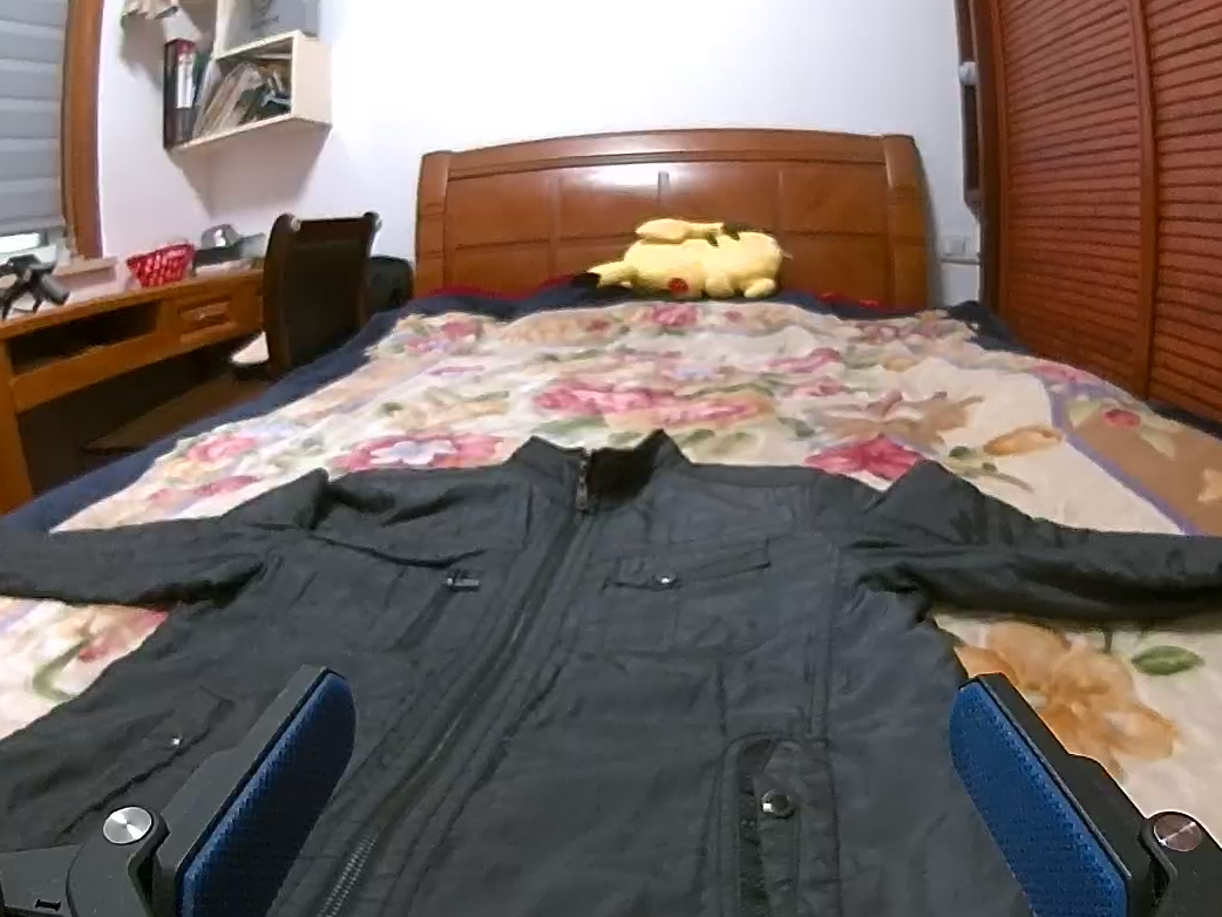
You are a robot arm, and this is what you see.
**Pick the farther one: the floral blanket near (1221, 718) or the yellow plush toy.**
the yellow plush toy

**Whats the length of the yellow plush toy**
0.38m

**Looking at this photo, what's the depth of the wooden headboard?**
1.96m

